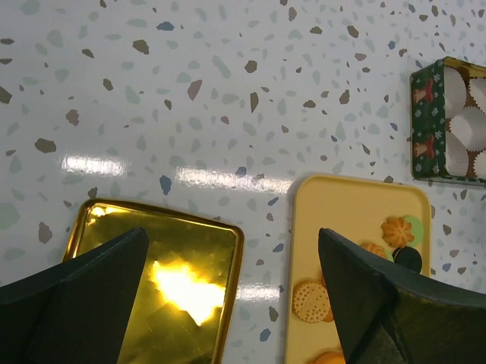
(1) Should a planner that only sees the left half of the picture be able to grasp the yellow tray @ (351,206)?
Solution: No
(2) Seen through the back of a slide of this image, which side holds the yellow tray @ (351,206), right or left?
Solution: Left
